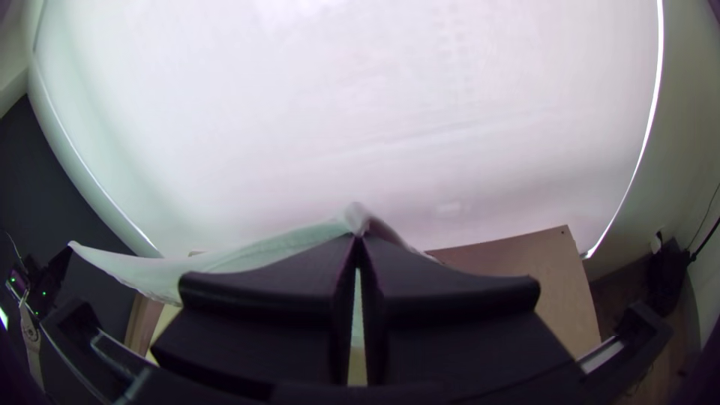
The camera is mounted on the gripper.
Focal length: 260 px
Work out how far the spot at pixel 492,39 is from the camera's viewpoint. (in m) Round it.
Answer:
0.29
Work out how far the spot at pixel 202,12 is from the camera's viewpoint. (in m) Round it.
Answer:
0.30
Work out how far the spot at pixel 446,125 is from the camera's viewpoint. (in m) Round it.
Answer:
0.39
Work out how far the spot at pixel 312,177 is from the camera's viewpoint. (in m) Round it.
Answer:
0.49
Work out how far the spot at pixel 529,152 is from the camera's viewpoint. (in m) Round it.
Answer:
0.39
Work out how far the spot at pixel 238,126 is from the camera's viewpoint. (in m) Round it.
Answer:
0.44
